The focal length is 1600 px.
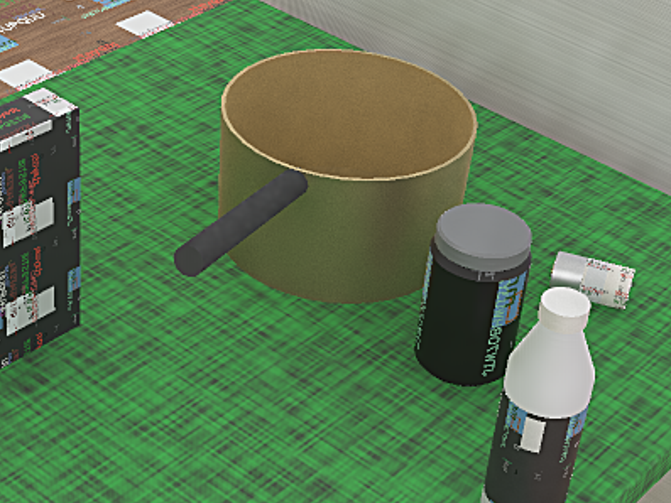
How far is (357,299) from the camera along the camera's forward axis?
1.23 metres

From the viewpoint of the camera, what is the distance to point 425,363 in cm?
116.3

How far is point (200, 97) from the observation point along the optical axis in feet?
4.82

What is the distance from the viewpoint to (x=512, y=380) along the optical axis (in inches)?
38.88

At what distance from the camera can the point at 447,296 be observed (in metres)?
1.12

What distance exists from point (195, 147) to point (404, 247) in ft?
0.88

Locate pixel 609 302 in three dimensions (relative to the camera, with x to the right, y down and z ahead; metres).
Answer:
(0.213, 0.040, 1.246)

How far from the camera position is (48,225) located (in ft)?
3.62

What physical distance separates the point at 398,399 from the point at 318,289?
0.12 metres

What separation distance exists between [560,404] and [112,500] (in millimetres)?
296

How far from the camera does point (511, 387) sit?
991 mm

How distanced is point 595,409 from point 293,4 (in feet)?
2.19

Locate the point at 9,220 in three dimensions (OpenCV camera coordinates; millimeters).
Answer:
(-218, -21, 1070)

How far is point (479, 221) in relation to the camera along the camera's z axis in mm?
1125

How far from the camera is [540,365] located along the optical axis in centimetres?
97.3

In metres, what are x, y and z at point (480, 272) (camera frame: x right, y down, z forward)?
(0.100, 0.015, 1.102)
